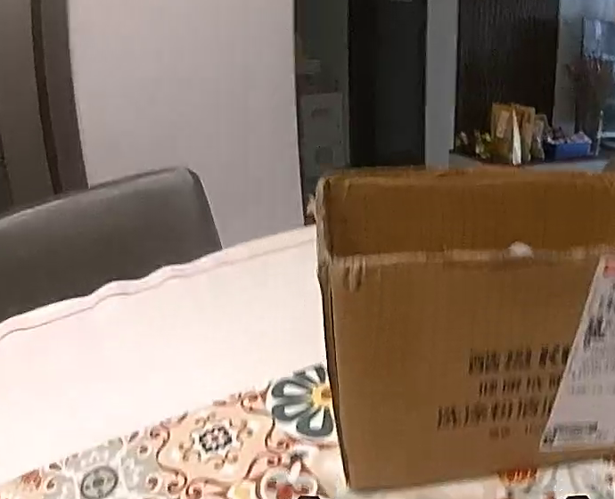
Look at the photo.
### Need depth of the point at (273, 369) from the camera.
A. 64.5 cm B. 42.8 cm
B

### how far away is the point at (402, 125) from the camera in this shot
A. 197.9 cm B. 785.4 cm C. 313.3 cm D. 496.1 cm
C

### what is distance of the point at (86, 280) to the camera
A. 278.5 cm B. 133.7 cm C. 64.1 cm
C

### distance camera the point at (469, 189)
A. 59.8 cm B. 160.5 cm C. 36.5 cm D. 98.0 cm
C

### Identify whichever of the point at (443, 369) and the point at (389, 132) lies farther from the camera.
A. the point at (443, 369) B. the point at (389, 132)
B

